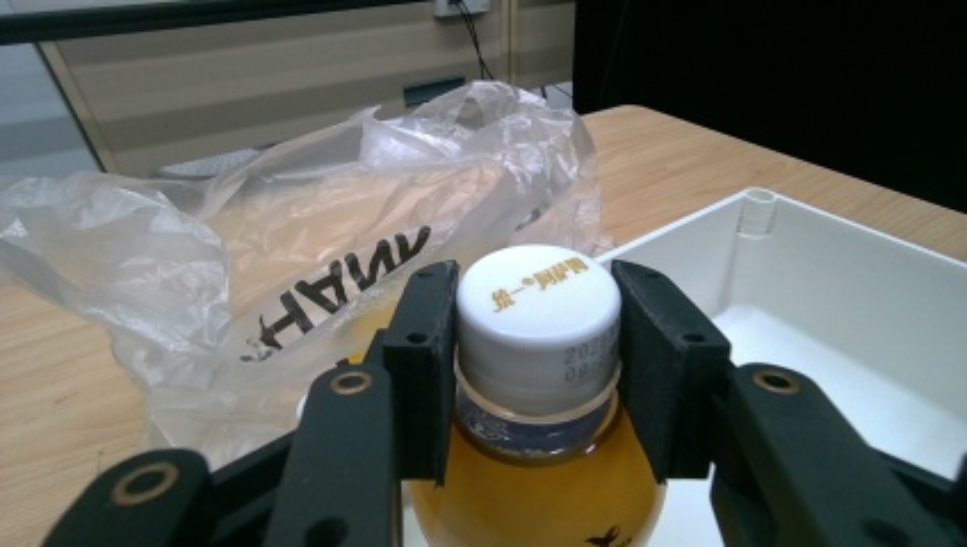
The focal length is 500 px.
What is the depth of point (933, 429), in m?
0.25
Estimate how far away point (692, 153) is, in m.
0.56
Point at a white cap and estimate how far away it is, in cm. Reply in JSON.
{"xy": [539, 299], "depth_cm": 7.9}
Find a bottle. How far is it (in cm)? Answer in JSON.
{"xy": [548, 484], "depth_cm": 8.0}
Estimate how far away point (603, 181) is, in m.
0.51
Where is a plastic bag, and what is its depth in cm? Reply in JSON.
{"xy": [457, 188], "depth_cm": 30.4}
